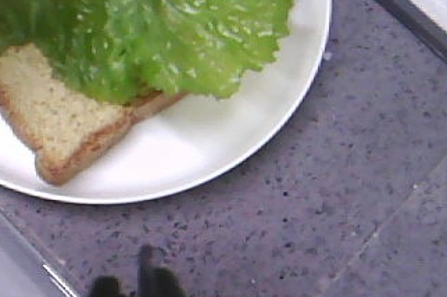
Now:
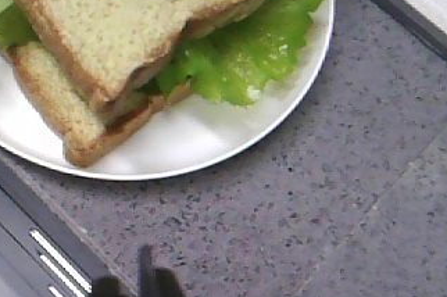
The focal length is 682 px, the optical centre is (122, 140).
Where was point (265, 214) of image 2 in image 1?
[258, 243]
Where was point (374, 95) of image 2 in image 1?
[377, 110]
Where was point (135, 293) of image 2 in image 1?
on the gripper
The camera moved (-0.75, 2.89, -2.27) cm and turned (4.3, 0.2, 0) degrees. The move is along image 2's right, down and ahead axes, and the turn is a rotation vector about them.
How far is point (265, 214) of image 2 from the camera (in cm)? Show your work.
Match in image 1: (258, 243)
Lens distortion: small
Corrected for the turn = (258, 243) rotated by (-4.3, -0.2, 0) degrees = (257, 296)
Shift in y = 296 − 214 = 82 px
Pixels from centre = 296 − 140 = 156 px
Depth = (focal length × move down − pixels from centre × move ahead) ÷ shift = (682 × 2.89 − 156 × (-2.27)) ÷ 82 = (1970.98 − (-354.12)) ÷ 82 = 2325.1 ÷ 82 = 28.4 cm
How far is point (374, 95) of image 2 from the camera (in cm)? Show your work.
Match in image 1: (377, 110)
Lens distortion: small
Corrected for the turn = (377, 110) rotated by (-4.3, -0.2, 0) degrees = (374, 161)
Shift in y = 161 − 95 = 66 px
Pixels from centre = 161 − 140 = 21 px
Depth = (focal length × move down − pixels from centre × move ahead) ÷ shift = (682 × 2.89 − 21 × (-2.27)) ÷ 66 = (1970.98 − (-47.67)) ÷ 66 = 2018.65 ÷ 66 = 30.6 cm
